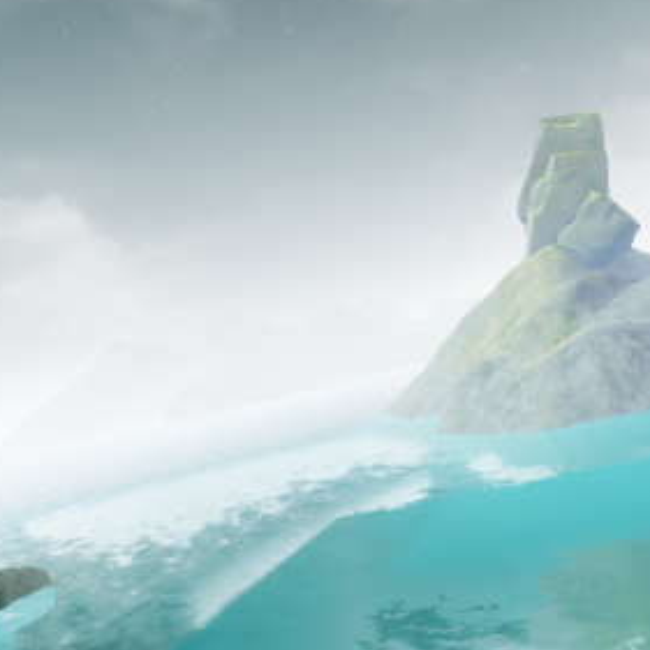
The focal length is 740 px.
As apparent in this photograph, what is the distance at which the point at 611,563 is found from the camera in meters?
30.3

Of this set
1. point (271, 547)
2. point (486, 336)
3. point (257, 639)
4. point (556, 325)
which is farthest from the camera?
point (486, 336)

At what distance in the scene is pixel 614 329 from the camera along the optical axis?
137 ft

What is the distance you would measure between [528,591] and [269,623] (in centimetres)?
1670

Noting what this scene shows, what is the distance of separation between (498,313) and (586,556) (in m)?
38.4

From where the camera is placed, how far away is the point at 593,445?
3671cm

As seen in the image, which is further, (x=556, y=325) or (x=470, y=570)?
(x=556, y=325)

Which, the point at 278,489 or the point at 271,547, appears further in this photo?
the point at 278,489

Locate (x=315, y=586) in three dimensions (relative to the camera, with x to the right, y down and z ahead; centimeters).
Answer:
(-8, 1444, 4328)

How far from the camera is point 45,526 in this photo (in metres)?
85.0

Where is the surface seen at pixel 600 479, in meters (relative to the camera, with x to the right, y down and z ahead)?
(12.92, 7.12, 33.45)

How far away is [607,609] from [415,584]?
348 inches

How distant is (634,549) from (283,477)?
47.2 m

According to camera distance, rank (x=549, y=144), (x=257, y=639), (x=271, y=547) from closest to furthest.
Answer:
(x=257, y=639)
(x=271, y=547)
(x=549, y=144)

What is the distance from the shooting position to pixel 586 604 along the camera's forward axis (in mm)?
28996

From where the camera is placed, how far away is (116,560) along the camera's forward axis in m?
70.4

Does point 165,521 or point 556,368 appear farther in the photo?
point 165,521

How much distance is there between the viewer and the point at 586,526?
32.5 m

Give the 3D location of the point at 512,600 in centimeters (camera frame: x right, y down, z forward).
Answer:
(782, 1107, 3024)

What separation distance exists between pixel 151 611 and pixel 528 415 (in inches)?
1258

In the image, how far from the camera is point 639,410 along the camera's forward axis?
37293mm

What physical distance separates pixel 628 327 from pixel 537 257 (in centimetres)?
2593

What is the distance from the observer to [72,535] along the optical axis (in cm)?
8204
